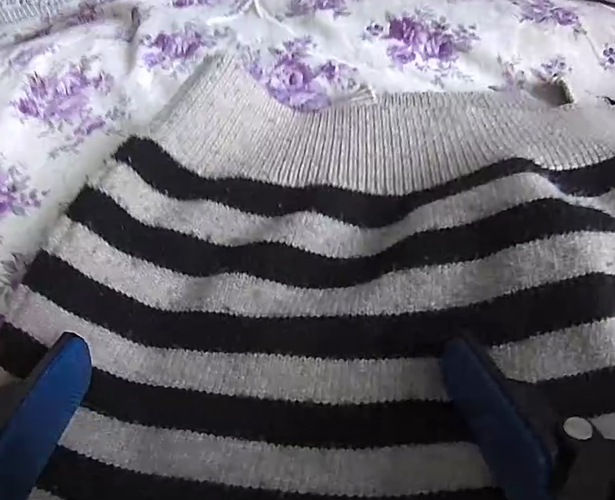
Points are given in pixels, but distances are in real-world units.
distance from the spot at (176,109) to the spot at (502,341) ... 144mm.
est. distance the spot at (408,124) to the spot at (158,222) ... 115mm.
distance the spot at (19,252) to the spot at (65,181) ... 50mm.
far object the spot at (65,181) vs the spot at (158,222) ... The spot at (65,181).
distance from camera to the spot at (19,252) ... 179mm.
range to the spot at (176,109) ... 161mm.
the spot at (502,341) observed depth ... 110mm.
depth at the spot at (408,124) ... 183mm.
